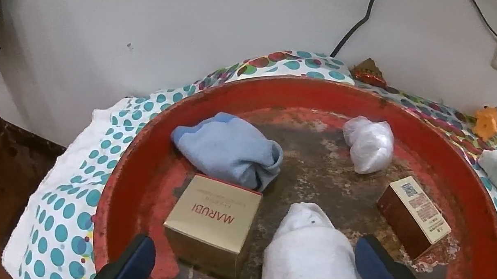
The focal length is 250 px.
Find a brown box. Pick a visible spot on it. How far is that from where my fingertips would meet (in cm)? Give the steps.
Where the fingertips would meet: at (254, 231), depth ~ 13.1 cm
Brown box: at (209, 223), depth ~ 13.0 cm
Ahead = object depth - fingertip depth = 13.0 - 13.1 = -0.1 cm
Right of the fingertips ~ -2.4 cm
Down from the fingertips ~ -0.4 cm
Distance = sqrt(ahead**2 + right**2 + down**2) = sqrt((-0.1)**2 + (-2.4)**2 + (-0.4)**2) = 2.4 cm
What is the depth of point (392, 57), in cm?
34.9
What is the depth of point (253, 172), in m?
0.177
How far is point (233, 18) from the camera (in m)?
0.392
